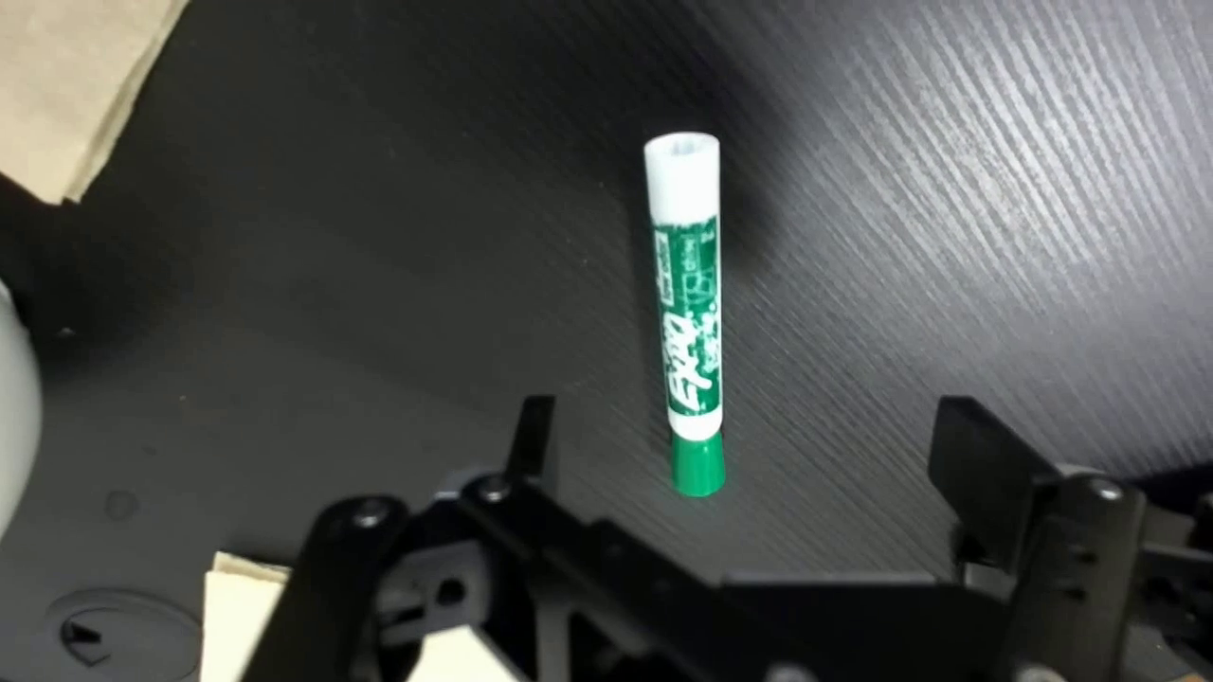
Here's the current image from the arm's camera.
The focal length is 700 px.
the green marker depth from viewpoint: 19 cm
